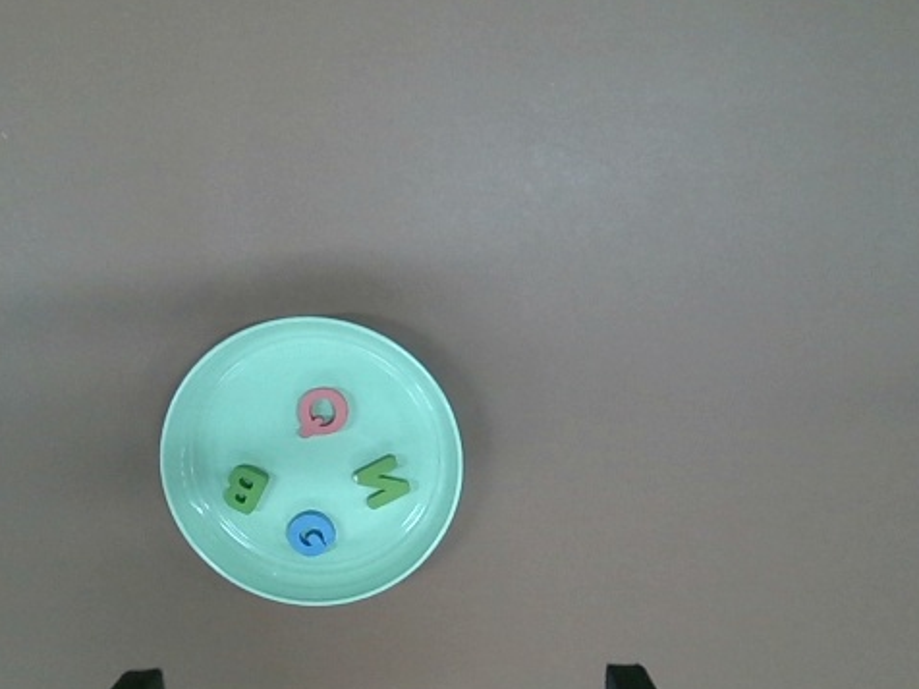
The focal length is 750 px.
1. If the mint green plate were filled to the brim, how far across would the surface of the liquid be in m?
About 0.188 m.
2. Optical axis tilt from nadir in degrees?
About 8°.
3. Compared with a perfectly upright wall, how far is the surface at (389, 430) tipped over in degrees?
About 89°.
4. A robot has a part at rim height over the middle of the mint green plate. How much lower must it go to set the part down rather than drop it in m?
About 0.022 m.
